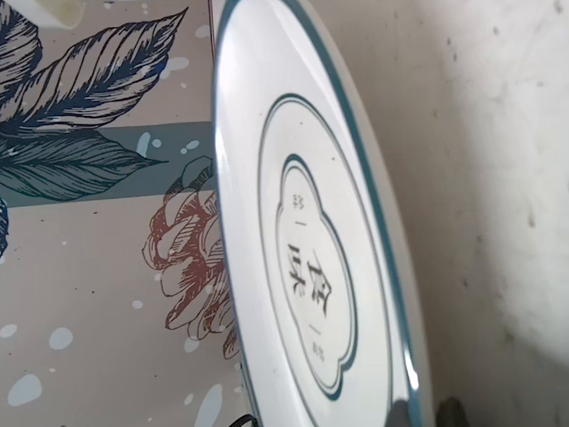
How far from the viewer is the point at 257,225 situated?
217 mm

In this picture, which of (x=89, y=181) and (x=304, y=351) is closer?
(x=304, y=351)

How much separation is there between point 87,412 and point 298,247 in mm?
595

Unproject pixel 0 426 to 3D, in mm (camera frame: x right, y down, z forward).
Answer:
(-300, 219, 670)

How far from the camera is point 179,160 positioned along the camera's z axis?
0.669 m

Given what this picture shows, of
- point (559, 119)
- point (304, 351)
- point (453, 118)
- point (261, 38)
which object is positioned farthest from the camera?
point (304, 351)

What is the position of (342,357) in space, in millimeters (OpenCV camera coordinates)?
(19, 41, 148)

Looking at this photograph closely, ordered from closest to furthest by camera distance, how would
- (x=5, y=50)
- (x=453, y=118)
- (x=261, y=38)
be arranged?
(x=453, y=118) → (x=261, y=38) → (x=5, y=50)

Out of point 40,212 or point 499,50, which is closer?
point 499,50

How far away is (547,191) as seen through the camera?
6.1 centimetres

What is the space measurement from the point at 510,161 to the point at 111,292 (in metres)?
0.656

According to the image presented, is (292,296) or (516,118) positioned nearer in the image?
(516,118)

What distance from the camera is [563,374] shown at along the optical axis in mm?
64

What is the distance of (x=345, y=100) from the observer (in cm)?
8.4

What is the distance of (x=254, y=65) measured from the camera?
0.167m

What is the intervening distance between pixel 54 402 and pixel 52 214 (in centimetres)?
20.8

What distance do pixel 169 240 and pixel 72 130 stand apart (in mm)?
167

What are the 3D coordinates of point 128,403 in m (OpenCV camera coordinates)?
(-0.178, 0.218, 0.691)

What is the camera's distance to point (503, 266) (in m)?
0.075

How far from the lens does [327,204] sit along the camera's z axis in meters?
0.141

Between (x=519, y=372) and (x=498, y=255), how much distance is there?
0.019 m

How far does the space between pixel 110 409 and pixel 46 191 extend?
0.861ft

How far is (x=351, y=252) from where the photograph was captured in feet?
0.423
